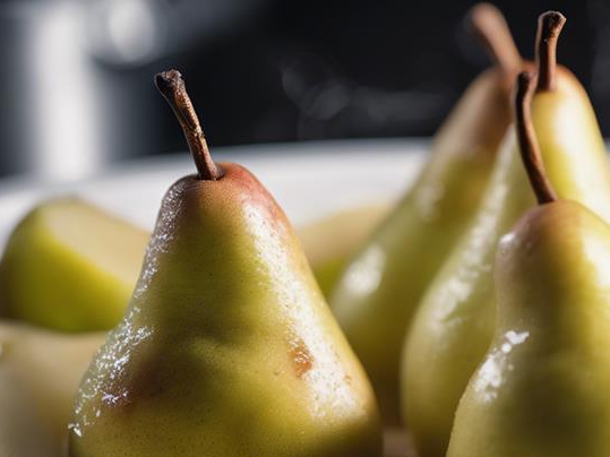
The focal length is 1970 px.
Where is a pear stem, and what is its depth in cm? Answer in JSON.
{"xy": [531, 141], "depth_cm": 46.1}
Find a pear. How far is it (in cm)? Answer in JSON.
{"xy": [584, 404], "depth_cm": 41.5}
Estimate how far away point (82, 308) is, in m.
0.579
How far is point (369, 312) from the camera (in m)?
0.551
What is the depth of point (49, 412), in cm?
49.3
